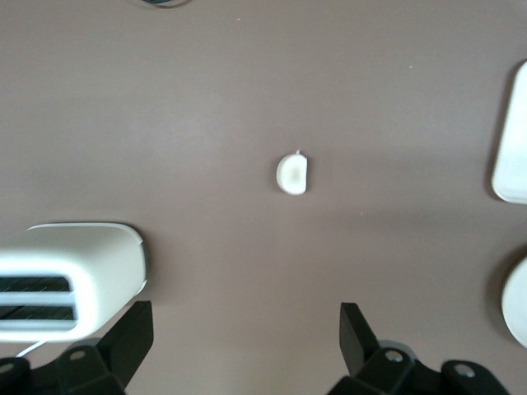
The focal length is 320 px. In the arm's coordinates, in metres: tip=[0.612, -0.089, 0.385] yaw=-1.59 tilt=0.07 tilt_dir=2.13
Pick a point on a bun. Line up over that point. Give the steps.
Bun: pixel (292, 173)
Going straight down, the gripper lands at: (274, 208)
Offset right in the picture ≈ 0.031 m
Offset up in the picture ≈ 0.061 m
Picture right, in the arm's axes = (cos(yaw), sin(yaw)) = (cos(-1.59), sin(-1.59)) = (-0.019, -1.000)
Picture up, in the arm's axes = (-sin(yaw), cos(yaw)) = (1.000, -0.019)
Move = offset right · picture right + offset up · picture up = 0.031 · (-0.019, -1.000) + 0.061 · (1.000, -0.019) = (0.060, -0.032) m
Target = tip + move = (0.612, -0.089) + (0.060, -0.032) = (0.672, -0.121) m
Distance to move = √(0.060² + (-0.032)²) = 0.068 m
Lined up before moving (within 0.02 m)? 0.068 ≥ 0.02, so no
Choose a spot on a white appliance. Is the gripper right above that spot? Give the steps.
White appliance: pixel (70, 276)
Going straight down, the gripper lands at: (274, 208)
Offset right in the picture ≈ -0.264 m
Offset up in the picture ≈ -0.065 m
Picture right, in the arm's axes = (cos(yaw), sin(yaw)) = (cos(-1.59), sin(-1.59)) = (-0.019, -1.000)
Picture up, in the arm's axes = (-sin(yaw), cos(yaw)) = (1.000, -0.019)
Move = offset right · picture right + offset up · picture up = -0.264 · (-0.019, -1.000) + (-0.065) · (1.000, -0.019) = (-0.060, 0.265) m
Target = tip + move = (0.612, -0.089) + (-0.060, 0.265) = (0.552, 0.176) m
Distance to move = √((-0.060)² + 0.265²) = 0.272 m
Lined up (within 0.02 m)? 0.272 ≥ 0.02, so no
